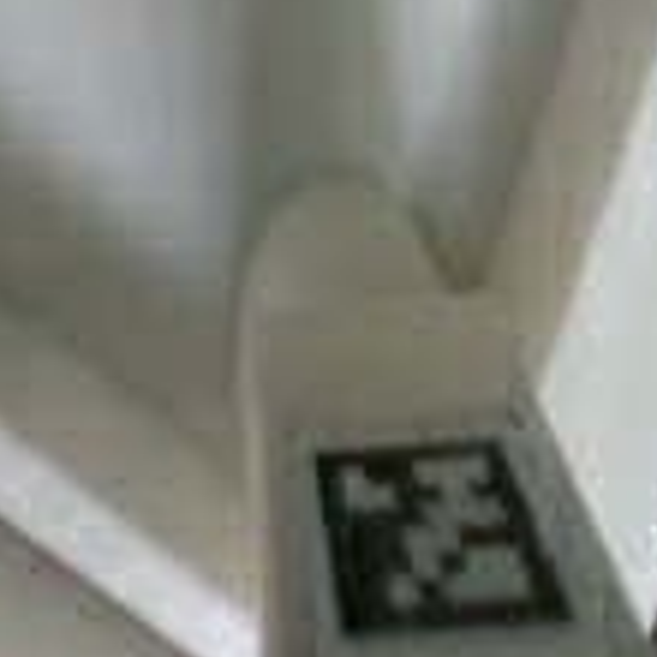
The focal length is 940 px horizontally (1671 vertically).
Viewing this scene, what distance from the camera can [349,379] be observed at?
111 millimetres

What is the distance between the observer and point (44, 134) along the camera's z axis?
0.471 feet

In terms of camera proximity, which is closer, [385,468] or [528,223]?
[385,468]

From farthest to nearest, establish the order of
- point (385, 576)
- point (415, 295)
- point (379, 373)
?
point (415, 295) > point (379, 373) > point (385, 576)

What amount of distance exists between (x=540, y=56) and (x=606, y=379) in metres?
0.033

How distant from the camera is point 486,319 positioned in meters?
0.120

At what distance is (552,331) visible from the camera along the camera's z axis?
135 mm

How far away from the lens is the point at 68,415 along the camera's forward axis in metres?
0.139

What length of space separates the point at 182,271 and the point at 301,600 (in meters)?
0.070

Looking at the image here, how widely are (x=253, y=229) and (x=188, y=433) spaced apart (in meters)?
0.022

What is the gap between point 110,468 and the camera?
0.449 feet

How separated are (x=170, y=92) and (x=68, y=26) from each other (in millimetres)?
16

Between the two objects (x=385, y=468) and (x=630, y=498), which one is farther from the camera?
(x=630, y=498)

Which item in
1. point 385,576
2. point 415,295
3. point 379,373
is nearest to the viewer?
point 385,576

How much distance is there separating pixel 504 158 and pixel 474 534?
0.225 feet

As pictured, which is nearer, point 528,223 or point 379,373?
point 379,373

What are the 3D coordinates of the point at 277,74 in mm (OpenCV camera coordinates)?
(-8, -22, 147)

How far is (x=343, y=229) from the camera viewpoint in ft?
0.466

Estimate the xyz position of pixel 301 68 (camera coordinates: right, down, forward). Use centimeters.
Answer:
(-0.4, -2.3, 14.7)

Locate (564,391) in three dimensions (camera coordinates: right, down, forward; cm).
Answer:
(3.3, 0.5, 13.5)

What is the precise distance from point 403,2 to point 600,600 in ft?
0.246

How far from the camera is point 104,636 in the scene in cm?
14.4

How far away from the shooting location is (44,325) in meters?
0.149
